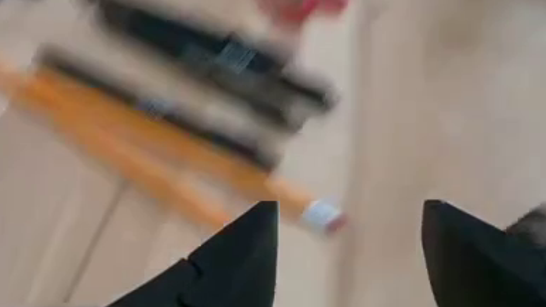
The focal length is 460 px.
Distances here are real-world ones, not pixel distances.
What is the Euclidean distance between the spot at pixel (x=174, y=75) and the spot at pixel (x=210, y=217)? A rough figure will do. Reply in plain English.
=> About 10 cm, straight-line.
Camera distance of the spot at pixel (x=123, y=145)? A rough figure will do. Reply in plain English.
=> Its depth is about 24 cm.
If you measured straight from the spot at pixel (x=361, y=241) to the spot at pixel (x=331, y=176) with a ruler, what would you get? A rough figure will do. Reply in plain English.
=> Roughly 4 cm.
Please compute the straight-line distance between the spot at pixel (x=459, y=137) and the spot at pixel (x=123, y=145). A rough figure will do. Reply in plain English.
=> I'd say 21 cm.
